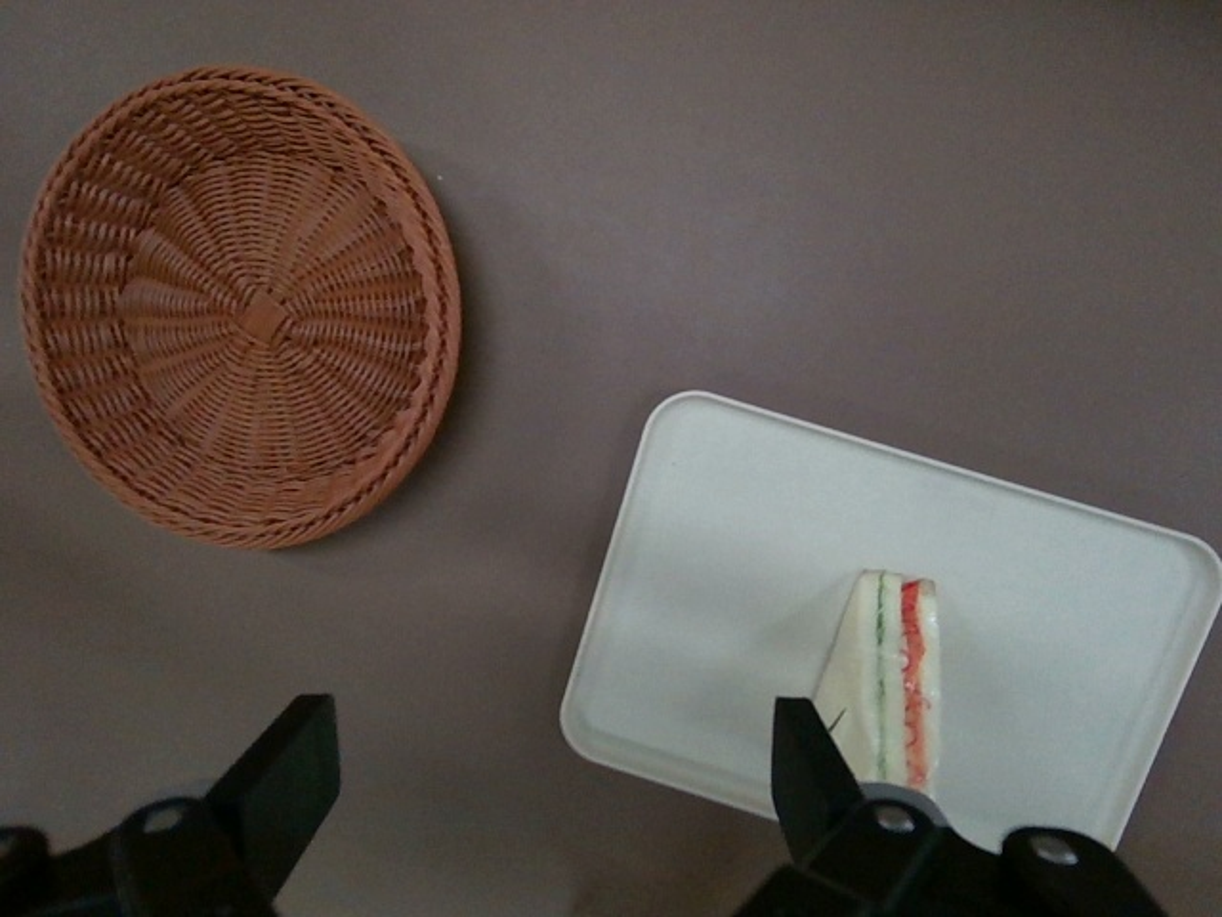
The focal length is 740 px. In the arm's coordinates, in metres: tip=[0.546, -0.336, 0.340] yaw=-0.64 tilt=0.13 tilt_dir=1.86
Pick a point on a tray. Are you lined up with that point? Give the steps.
Tray: at (1079, 610)
Going straight down, the gripper lands at: (649, 503)
Offset right in the picture ≈ 0.279 m
Offset up in the picture ≈ -0.069 m
Picture right, in the arm's axes = (cos(yaw), sin(yaw)) = (cos(-0.64), sin(-0.64)) = (0.802, -0.597)
Picture up, in the arm's axes = (-sin(yaw), cos(yaw)) = (0.597, 0.802)
Move = offset right · picture right + offset up · picture up = 0.279 · (0.802, -0.597) + (-0.069) · (0.597, 0.802) = (0.183, -0.222) m
Target = tip + move = (0.546, -0.336) + (0.183, -0.222) = (0.729, -0.558) m
Length of the move = √(0.183² + (-0.222)²) = 0.288 m
Lined up (within 0.02 m)? 0.288 ≥ 0.02, so no
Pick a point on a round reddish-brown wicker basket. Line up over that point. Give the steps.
Round reddish-brown wicker basket: at (239, 281)
Going straight down, the gripper lands at: (649, 503)
Offset right in the picture ≈ -0.274 m
Offset up in the picture ≈ 0.150 m
Picture right, in the arm's axes = (cos(yaw), sin(yaw)) = (cos(-0.64), sin(-0.64)) = (0.802, -0.597)
Picture up, in the arm's axes = (-sin(yaw), cos(yaw)) = (0.597, 0.802)
Move = offset right · picture right + offset up · picture up = -0.274 · (0.802, -0.597) + 0.150 · (0.597, 0.802) = (-0.130, 0.284) m
Target = tip + move = (0.546, -0.336) + (-0.130, 0.284) = (0.416, -0.052) m
Length of the move = √((-0.130)² + 0.284²) = 0.312 m
Lined up before moving (within 0.02 m)? 0.312 ≥ 0.02, so no
